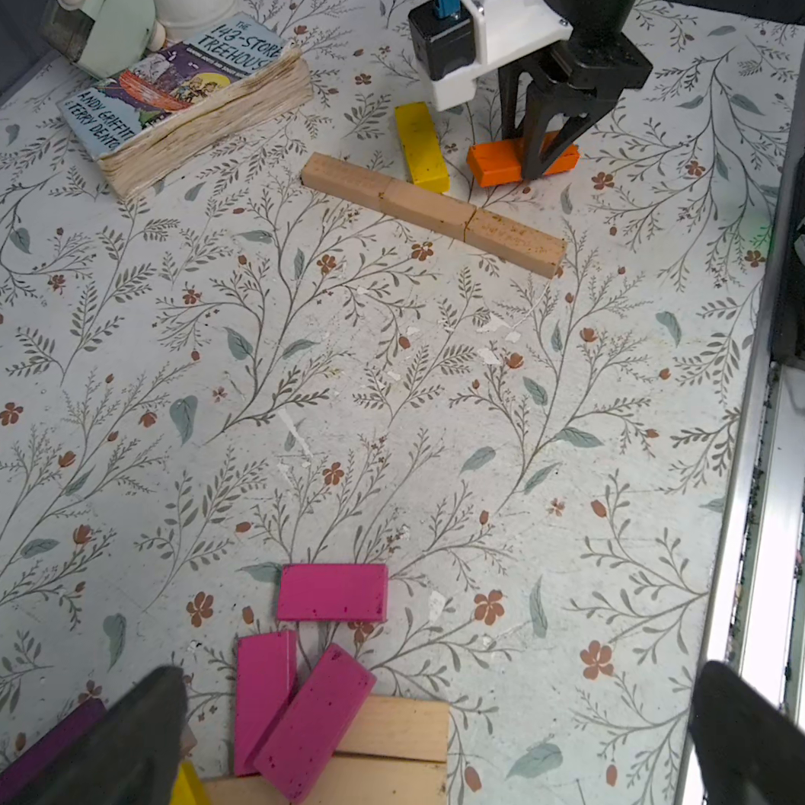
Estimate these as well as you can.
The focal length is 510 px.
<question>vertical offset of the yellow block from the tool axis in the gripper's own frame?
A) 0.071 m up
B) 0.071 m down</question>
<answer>A)</answer>
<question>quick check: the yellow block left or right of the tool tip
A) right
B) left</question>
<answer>B)</answer>
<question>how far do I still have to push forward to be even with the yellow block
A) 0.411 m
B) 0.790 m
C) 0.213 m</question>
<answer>A)</answer>
